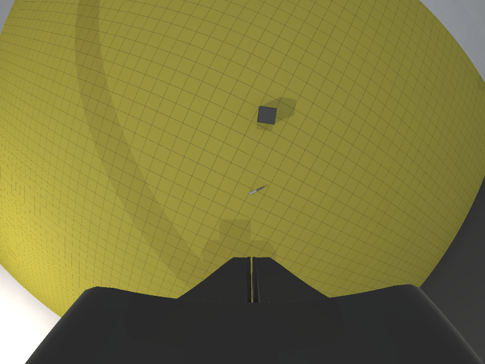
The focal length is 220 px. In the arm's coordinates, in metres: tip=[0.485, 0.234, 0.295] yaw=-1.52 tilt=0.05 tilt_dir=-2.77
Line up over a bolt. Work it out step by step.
Bolt: pixel (256, 190)
Where the gripper would land: (245, 167)
Gap right in the picture ~ 0.015 m
Gap up in the picture ~ -0.032 m
Picture right, in the arm's axes = (cos(yaw), sin(yaw)) = (cos(-1.52), sin(-1.52)) = (0.051, -0.999)
Picture up, in the arm's axes = (-sin(yaw), cos(yaw)) = (0.999, 0.051)
Move = gap right * picture right + gap up * picture up = 0.015 * (0.051, -0.999) + (-0.032) * (0.999, 0.051) = (-0.031, -0.017) m
New position = tip + move = (0.485, 0.234) + (-0.031, -0.017) = (0.454, 0.217) m
Length of the move = sqrt((-0.031)**2 + (-0.017)**2) = 0.035 m
Lined up before moving (within 0.02 m)? 0.035 >= 0.02, so no
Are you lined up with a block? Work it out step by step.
Block: pixel (267, 115)
Where the gripper would land: (245, 167)
Gap right in the picture ~ 0.026 m
Gap up in the picture ~ 0.071 m
Picture right, in the arm's axes = (cos(yaw), sin(yaw)) = (cos(-1.52), sin(-1.52)) = (0.051, -0.999)
Picture up, in the arm's axes = (-sin(yaw), cos(yaw)) = (0.999, 0.051)
Move = gap right * picture right + gap up * picture up = 0.026 * (0.051, -0.999) + 0.071 * (0.999, 0.051) = (0.072, -0.022) m
New position = tip + move = (0.485, 0.234) + (0.072, -0.022) = (0.557, 0.212) m
Length of the move = sqrt(0.072**2 + (-0.022)**2) = 0.075 m
Lined up (within 0.02 m)? 0.075 >= 0.02, so no
